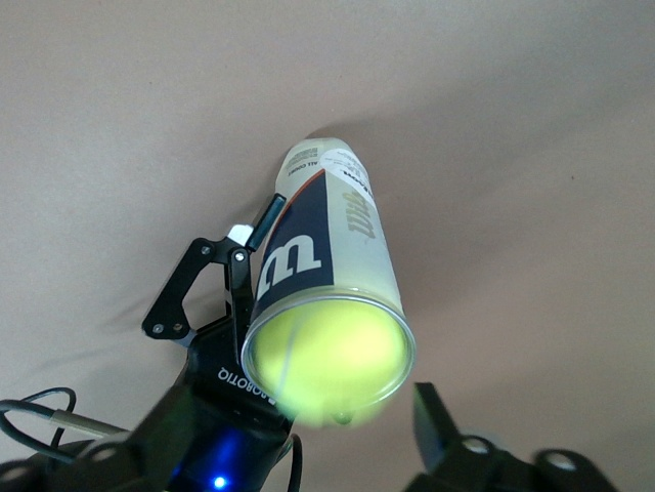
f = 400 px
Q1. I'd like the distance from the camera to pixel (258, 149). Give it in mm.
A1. 333 millimetres

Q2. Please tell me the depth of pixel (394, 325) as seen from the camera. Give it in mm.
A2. 147 millimetres

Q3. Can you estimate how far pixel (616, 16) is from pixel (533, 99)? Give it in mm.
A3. 73 millimetres

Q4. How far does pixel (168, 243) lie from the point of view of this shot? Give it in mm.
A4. 374 millimetres

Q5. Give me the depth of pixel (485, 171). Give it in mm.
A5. 339 millimetres

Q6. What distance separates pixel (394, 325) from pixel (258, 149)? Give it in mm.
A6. 232 millimetres

